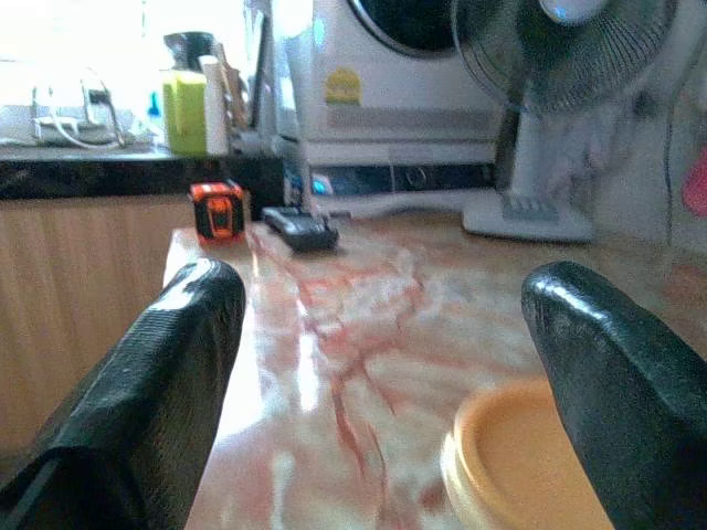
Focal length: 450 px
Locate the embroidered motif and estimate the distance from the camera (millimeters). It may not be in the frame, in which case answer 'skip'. skip
